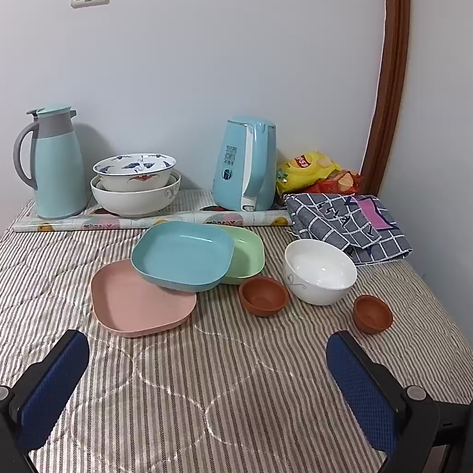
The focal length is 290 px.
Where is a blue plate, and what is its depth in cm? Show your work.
Location: (183, 256)
Opposite edges: (132, 250), (231, 261)
Span in pixels = sqrt((231 - 132)^2 + (261 - 250)^2) = 100 px
Physical span: about 14.5 cm
Depth = focal length * physical span / span in pixels = 290 * 14.5 / 100 = 42.0 cm
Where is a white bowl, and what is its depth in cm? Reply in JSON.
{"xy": [319, 273], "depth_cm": 44.8}
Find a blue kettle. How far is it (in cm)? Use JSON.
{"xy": [57, 183], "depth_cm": 52.1}
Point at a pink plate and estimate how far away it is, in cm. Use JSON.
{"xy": [132, 306], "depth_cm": 38.9}
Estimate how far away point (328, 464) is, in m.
0.222
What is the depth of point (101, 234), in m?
0.531
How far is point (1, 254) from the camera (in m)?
0.455
